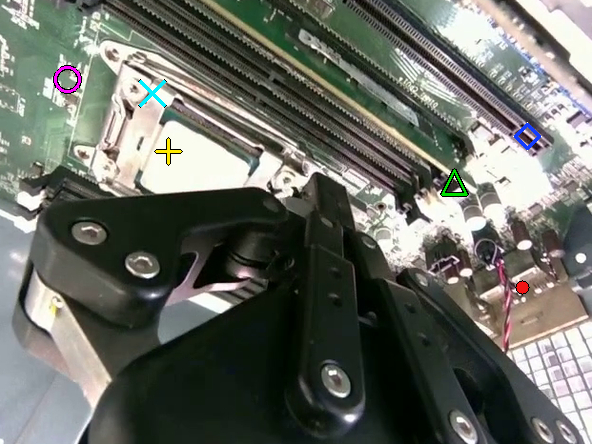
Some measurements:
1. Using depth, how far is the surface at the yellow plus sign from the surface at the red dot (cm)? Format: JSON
{"answer_cm": 17.2}
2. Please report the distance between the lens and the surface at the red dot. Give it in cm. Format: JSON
{"answer_cm": 17.7}
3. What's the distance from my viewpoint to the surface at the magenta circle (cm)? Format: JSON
{"answer_cm": 14.9}
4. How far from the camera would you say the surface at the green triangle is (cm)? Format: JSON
{"answer_cm": 14.0}
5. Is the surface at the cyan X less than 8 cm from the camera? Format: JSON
{"answer": false}
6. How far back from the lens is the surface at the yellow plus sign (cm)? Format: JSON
{"answer_cm": 15.7}
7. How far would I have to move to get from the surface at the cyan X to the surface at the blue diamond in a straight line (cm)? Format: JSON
{"answer_cm": 13.7}
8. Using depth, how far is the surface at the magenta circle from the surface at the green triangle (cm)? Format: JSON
{"answer_cm": 15.6}
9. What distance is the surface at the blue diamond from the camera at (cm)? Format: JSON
{"answer_cm": 13.2}
